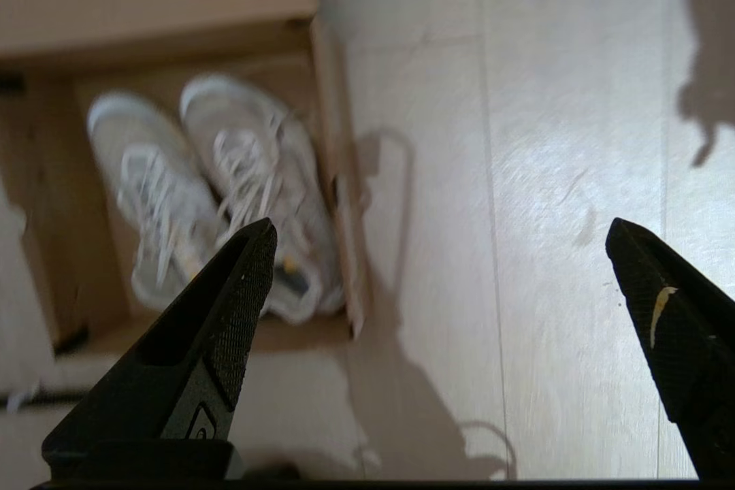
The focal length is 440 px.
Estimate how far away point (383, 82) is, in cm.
50.7
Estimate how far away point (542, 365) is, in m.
0.586
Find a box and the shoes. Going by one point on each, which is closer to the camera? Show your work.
Box: at (339, 205), depth ≈ 41.2 cm
Shoes: at (207, 190), depth ≈ 47.9 cm
Depths: 41.2 < 47.9
Closer: box
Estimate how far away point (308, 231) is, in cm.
46.6
